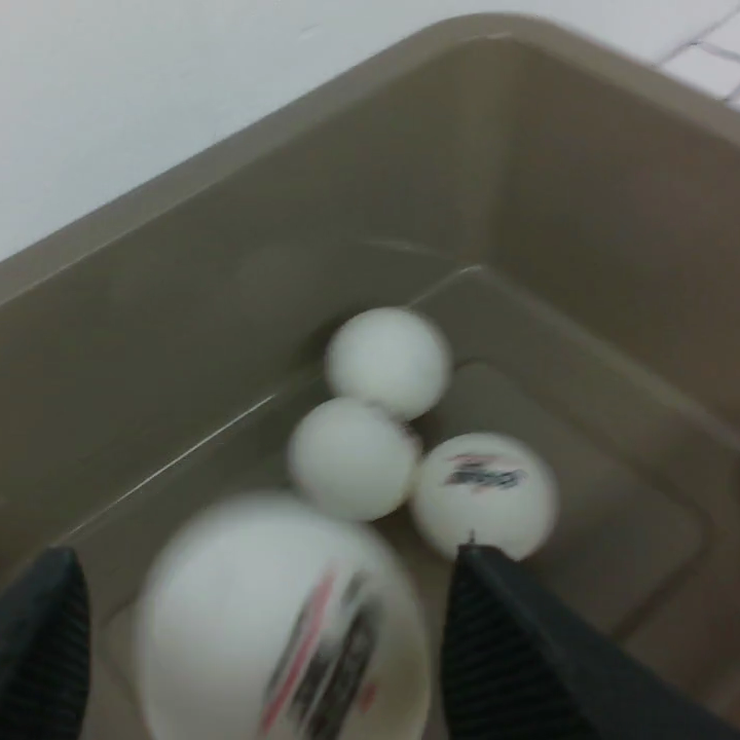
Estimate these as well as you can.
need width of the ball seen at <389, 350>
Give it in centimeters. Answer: 4.4 cm
